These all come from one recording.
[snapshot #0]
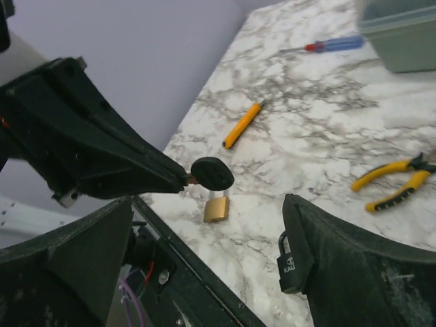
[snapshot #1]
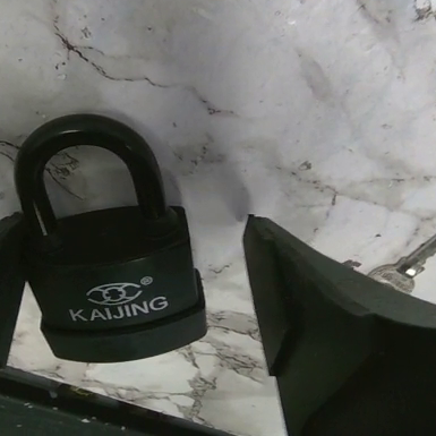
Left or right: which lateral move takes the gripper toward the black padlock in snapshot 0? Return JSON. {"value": "right"}
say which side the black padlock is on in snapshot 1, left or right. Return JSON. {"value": "left"}
